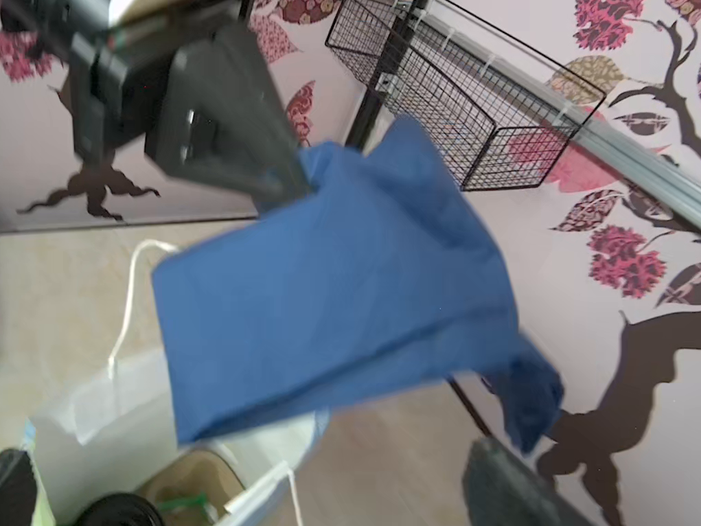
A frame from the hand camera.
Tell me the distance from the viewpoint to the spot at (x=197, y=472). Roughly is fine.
Close to 56 centimetres.
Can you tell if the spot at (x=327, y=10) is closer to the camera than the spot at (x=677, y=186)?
No
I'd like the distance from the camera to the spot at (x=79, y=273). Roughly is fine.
Estimated at 67 centimetres.
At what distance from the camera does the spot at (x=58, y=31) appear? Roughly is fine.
Close to 19 centimetres.
